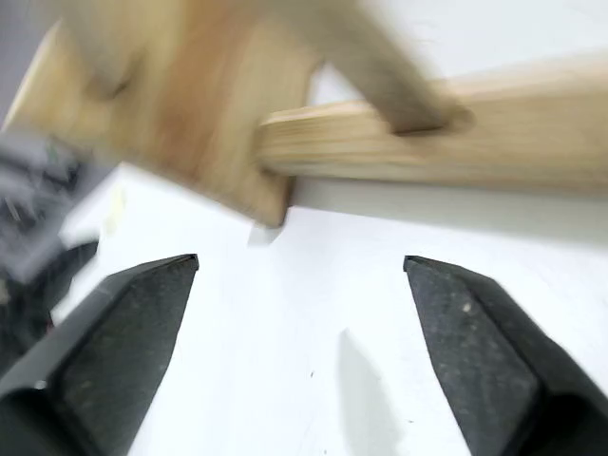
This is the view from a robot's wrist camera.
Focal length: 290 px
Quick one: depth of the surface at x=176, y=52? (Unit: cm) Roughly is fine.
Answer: 15 cm
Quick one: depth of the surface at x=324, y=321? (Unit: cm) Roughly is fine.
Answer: 15 cm
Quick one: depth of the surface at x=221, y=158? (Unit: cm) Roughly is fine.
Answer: 17 cm
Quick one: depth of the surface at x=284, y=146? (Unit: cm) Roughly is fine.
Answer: 17 cm
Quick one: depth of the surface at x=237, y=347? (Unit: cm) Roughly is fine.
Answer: 18 cm
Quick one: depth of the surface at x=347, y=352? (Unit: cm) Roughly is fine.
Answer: 13 cm
